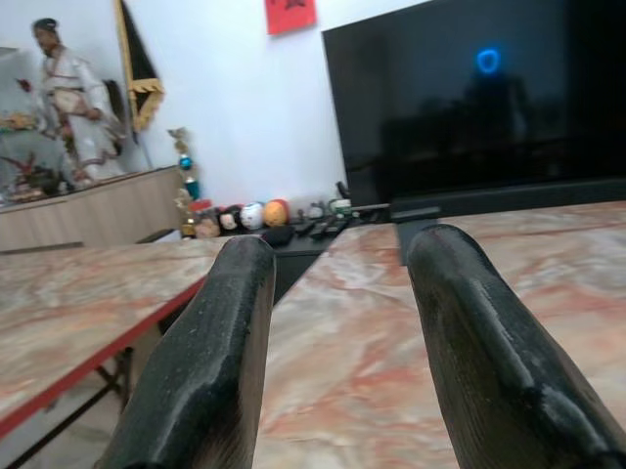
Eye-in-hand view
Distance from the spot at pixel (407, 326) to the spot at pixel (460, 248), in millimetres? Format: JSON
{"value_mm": 364}
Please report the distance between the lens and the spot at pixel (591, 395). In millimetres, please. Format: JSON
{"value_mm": 58}
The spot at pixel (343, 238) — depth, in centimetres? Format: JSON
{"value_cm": 81.4}
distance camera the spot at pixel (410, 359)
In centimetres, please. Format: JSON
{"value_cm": 37.7}
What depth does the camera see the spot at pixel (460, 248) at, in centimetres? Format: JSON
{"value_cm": 9.0}
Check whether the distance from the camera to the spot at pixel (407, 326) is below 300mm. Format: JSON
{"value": false}
